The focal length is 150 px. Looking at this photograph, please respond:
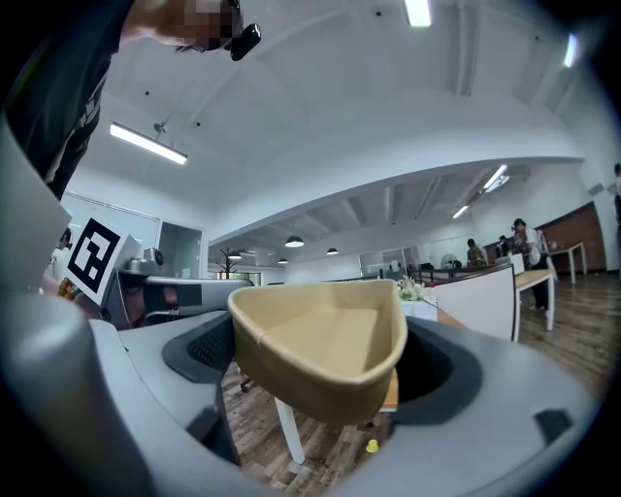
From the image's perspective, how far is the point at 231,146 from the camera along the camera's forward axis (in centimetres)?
230.7

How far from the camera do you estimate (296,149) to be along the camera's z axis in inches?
87.27

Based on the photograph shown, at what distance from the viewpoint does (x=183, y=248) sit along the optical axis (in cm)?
293.0

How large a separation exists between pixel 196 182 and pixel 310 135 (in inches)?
107.01

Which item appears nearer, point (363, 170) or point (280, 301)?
point (280, 301)

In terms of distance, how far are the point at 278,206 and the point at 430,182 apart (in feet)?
13.633

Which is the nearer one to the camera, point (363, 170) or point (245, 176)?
point (363, 170)

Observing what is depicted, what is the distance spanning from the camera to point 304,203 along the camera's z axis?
189.5 centimetres

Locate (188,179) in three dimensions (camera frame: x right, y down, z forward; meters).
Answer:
(-2.704, -1.464, 2.506)

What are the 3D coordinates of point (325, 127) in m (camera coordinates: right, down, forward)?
(0.225, -1.933, 2.022)

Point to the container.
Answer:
(325, 340)

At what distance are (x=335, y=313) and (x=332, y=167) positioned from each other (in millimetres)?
2020

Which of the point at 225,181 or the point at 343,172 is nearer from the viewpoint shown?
the point at 343,172

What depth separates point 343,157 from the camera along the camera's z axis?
5.772ft

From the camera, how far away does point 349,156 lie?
171.7 cm

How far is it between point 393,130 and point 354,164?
75.2cm

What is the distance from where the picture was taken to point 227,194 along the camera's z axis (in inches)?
117.61

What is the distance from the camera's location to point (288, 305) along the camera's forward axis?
0.406 feet
